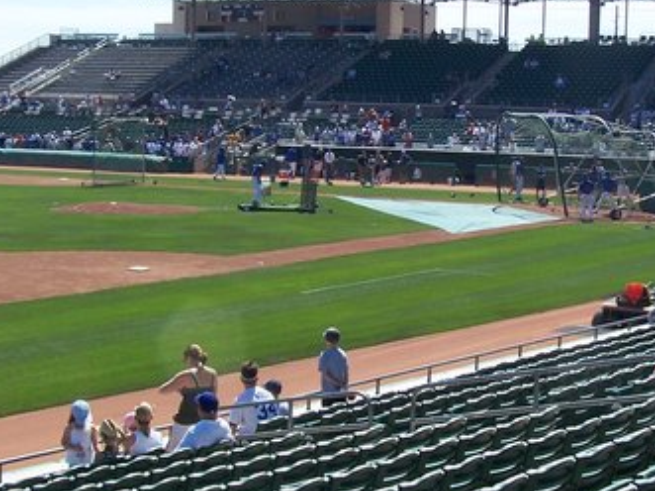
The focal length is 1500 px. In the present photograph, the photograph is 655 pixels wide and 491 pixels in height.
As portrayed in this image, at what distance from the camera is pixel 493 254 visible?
3871cm

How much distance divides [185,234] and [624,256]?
12246 mm

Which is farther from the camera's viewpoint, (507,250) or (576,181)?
(576,181)

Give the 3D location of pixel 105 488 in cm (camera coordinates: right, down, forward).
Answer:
(-161, 176, 1103)

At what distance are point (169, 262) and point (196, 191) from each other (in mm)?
22389

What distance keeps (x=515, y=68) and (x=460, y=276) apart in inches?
1780

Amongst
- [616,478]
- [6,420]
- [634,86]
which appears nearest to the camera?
[616,478]

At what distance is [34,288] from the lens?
31.5 meters

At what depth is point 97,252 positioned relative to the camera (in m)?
37.7

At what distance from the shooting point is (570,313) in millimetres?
28774

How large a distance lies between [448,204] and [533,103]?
23.4 m

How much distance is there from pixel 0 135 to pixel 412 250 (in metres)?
45.1

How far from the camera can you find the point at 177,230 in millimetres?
43135

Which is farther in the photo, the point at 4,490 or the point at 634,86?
the point at 634,86

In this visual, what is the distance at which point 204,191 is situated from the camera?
192 feet

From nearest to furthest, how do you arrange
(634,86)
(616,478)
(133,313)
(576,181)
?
1. (616,478)
2. (133,313)
3. (576,181)
4. (634,86)

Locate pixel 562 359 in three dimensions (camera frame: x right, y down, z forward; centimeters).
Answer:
(281, 136, 1780)

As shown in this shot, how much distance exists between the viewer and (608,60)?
249 feet

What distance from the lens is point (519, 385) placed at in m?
15.4

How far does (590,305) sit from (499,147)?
3132cm

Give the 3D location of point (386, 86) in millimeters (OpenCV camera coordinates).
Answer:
(3133, -8415, 78986)

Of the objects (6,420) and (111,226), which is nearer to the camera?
(6,420)

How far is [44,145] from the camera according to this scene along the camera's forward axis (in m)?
77.8
